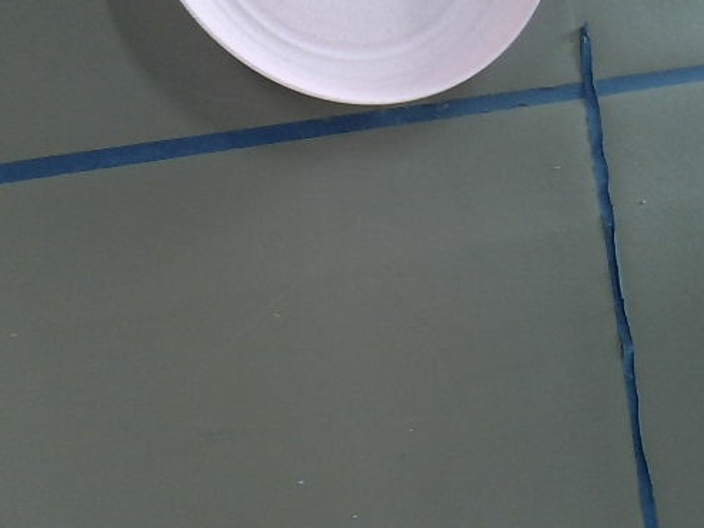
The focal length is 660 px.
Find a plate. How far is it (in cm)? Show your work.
Location: (340, 26)
Endpoints: (203, 27), (523, 27)
Apparent span = 523 − 203 = 320 px
Physical span ≈ 17.2 cm
Depth = focal length × physical span ÷ apparent span = 660 × 17.2 ÷ 320 = 35.5 cm
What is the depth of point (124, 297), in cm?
34.9
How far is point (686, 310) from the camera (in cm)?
43.3
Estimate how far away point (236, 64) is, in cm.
35.8
